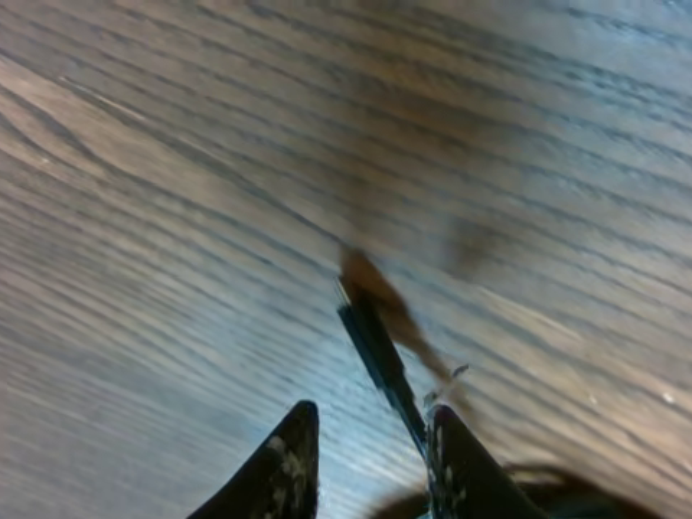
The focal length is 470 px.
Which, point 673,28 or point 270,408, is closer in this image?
point 673,28

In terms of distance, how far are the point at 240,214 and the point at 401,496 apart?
0.102 metres

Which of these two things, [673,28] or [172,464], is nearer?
[673,28]

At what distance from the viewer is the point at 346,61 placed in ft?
0.331

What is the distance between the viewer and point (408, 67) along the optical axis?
0.100 m

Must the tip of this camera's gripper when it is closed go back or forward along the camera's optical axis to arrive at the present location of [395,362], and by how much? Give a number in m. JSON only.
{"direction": "forward", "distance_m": 0.032}

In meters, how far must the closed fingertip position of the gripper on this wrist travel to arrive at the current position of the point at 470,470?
0.033

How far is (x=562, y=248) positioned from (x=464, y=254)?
2.3 cm

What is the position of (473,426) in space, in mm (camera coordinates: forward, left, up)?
(133, -37, -48)

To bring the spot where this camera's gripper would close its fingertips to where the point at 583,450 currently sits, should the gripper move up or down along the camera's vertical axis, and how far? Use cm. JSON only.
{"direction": "down", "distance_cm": 2.1}

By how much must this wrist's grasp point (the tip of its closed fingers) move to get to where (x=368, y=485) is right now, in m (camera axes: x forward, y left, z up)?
(0.053, -0.002, -0.038)

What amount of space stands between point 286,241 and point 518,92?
64 mm

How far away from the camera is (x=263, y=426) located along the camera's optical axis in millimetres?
145

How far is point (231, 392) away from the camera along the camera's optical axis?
142 millimetres

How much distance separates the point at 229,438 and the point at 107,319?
0.170 ft

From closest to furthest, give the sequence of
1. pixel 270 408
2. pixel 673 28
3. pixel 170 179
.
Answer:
pixel 673 28 → pixel 170 179 → pixel 270 408

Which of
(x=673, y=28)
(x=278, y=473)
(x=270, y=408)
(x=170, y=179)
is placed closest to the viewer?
(x=278, y=473)

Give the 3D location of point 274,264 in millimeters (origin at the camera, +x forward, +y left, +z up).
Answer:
(123, 18, -1)

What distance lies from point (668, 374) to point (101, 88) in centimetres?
15.8

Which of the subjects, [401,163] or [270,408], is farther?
[270,408]

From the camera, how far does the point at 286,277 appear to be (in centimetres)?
12.4

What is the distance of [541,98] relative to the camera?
0.321 feet

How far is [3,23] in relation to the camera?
0.362 ft

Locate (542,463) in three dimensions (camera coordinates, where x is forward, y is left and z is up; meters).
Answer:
(0.135, -0.059, -0.061)

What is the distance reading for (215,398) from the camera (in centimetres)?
14.4

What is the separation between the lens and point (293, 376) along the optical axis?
13.6cm
